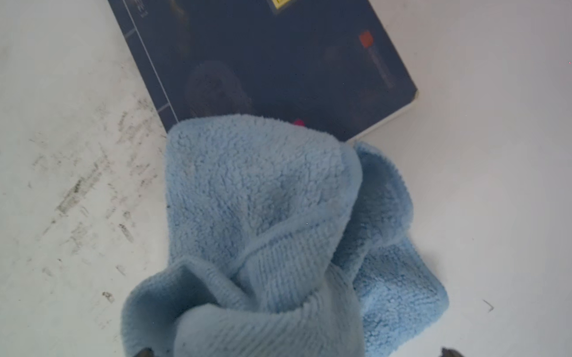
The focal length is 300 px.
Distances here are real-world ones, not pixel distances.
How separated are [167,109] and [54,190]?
0.097m

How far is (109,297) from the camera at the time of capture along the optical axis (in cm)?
18.4

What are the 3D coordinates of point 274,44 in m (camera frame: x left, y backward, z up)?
(0.006, -0.166, 0.068)

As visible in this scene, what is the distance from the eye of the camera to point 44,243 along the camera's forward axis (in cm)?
19.6

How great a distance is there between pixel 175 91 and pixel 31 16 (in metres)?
0.128

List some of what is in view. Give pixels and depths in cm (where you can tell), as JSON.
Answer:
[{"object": "dark-blue book", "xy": [255, 33], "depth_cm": 16.9}, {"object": "crumpled light-blue cloth", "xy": [269, 255]}]

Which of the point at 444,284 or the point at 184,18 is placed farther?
the point at 184,18

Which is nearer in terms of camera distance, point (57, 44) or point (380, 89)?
point (380, 89)

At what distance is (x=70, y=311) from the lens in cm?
18.8

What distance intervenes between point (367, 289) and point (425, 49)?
0.121 meters

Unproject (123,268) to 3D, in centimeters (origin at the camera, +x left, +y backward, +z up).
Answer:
(10.1, -18.4, -5.3)

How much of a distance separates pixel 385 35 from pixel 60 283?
0.238 m

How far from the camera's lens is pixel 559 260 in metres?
0.141

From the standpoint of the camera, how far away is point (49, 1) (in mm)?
210

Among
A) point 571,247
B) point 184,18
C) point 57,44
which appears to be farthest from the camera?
point 57,44

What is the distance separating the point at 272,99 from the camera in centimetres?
16.5

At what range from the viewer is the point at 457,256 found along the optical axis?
0.491 feet

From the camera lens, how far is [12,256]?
0.200 meters
